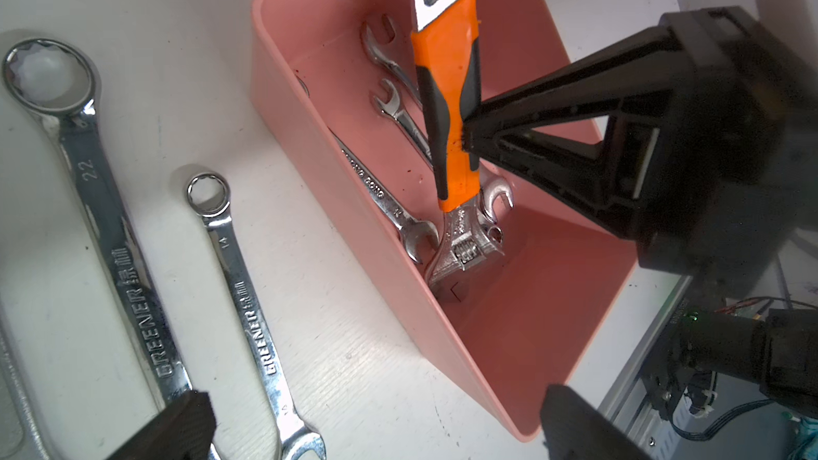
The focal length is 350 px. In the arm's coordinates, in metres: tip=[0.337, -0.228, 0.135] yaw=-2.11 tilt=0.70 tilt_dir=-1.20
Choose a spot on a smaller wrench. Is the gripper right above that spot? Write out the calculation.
Smaller wrench: at (415, 228)
Where the gripper would land: (283, 312)
Offset right in the picture ≈ 0.088 m
Offset up in the picture ≈ 0.046 m
Picture right, in the arm's axes = (cos(yaw), sin(yaw)) = (cos(-2.11), sin(-2.11)) = (-0.513, -0.858)
Picture up, in the arm's axes = (-sin(yaw), cos(yaw)) = (0.858, -0.513)
Move = offset right · picture right + offset up · picture up = 0.088 · (-0.513, -0.858) + 0.046 · (0.858, -0.513) = (-0.006, -0.099) m
Target = tip + move = (0.337, -0.228) + (-0.006, -0.099) = (0.331, -0.327) m
Distance to move = √((-0.006)² + (-0.099)²) = 0.099 m
Lined up (within 0.02 m)? 0.099 ≥ 0.02, so no
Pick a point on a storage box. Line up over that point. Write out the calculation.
Storage box: at (505, 341)
Where the gripper would land: (283, 312)
Offset right in the picture ≈ 0.132 m
Offset up in the picture ≈ -0.022 m
Picture right, in the arm's axes = (cos(yaw), sin(yaw)) = (cos(-2.11), sin(-2.11)) = (-0.513, -0.858)
Picture up, in the arm's axes = (-sin(yaw), cos(yaw)) = (0.858, -0.513)
Move = offset right · picture right + offset up · picture up = 0.132 · (-0.513, -0.858) + (-0.022) · (0.858, -0.513) = (-0.087, -0.102) m
Target = tip + move = (0.337, -0.228) + (-0.087, -0.102) = (0.250, -0.330) m
Distance to move = √((-0.087)² + (-0.102)²) = 0.134 m
Lined up to begin with (within 0.02 m)? 0.134 ≥ 0.02, so no
